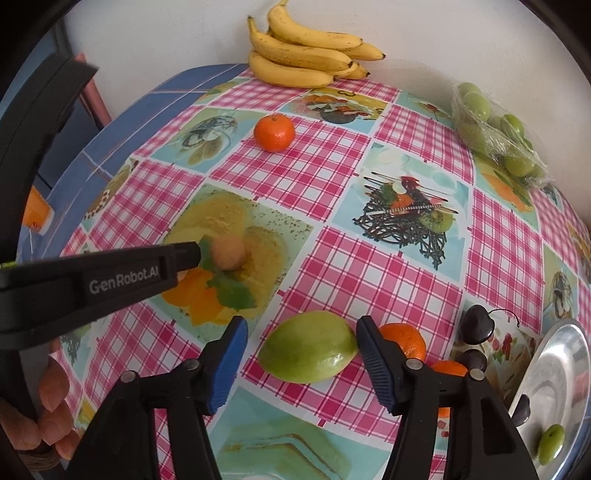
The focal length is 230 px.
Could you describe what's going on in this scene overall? A hand-held gripper with black fingers and blue tips is reaching over a table covered with a pink checkered cloth printed with food pictures. Various fruits are spread around, including bananas, small orange citrus fruits, a large green fruit, some dark round fruits and a clear plastic bag of green fruits. A shiny metal dish sits at the right edge, and part of a person's hand shows at the lower left.
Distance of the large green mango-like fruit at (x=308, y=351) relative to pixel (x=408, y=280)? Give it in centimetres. roughly 9.3 centimetres
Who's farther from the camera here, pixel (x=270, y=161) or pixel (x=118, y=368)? Pixel (x=270, y=161), by depth.
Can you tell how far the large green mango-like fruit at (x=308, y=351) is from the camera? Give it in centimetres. 9.9 centimetres, roughly.
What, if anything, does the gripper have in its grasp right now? Nothing; its fingers are open
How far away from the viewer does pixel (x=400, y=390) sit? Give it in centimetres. Depth: 6.3 centimetres.
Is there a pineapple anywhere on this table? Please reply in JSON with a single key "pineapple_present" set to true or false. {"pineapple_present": false}
